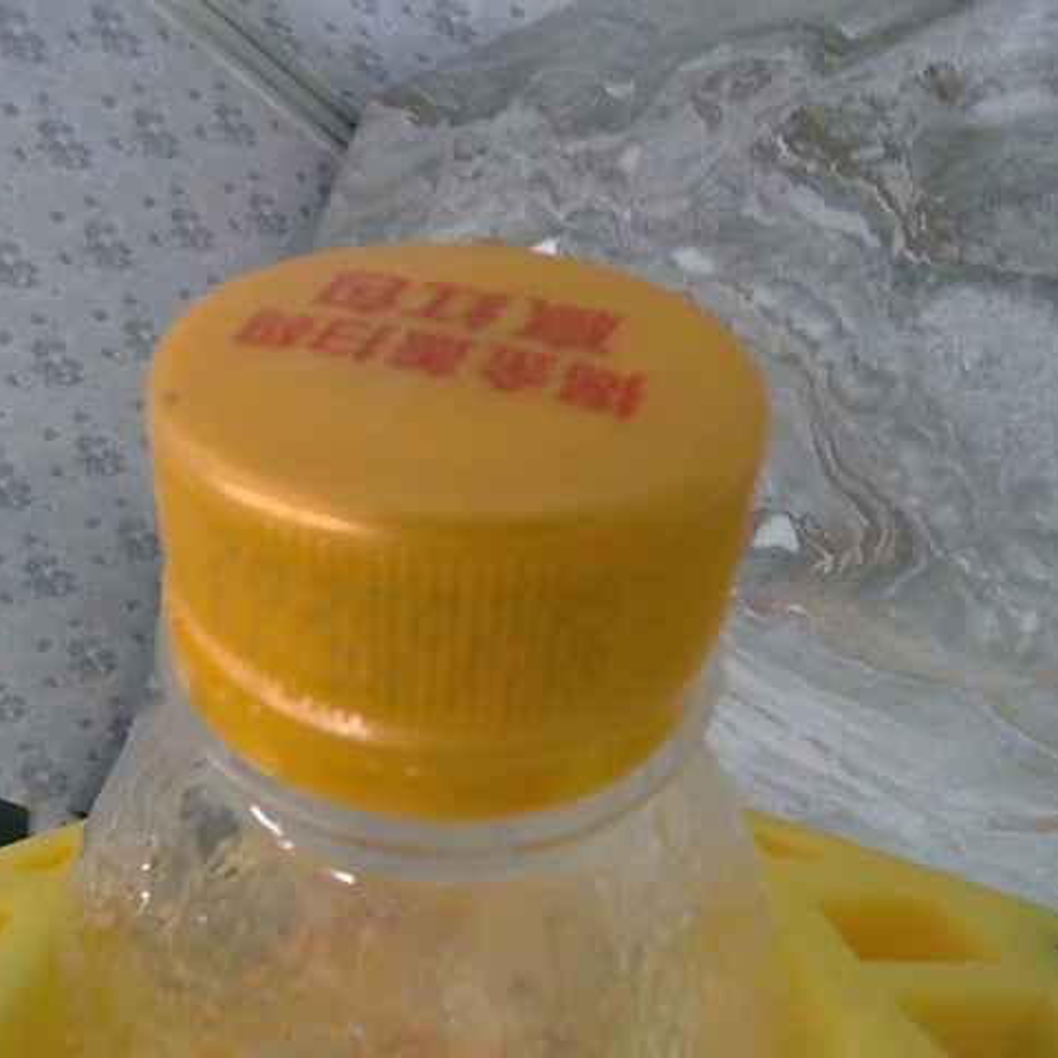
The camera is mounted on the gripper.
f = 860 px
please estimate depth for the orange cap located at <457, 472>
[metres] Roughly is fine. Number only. 0.06
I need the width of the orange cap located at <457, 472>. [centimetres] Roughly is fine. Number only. 4
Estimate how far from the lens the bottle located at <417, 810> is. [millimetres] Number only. 60
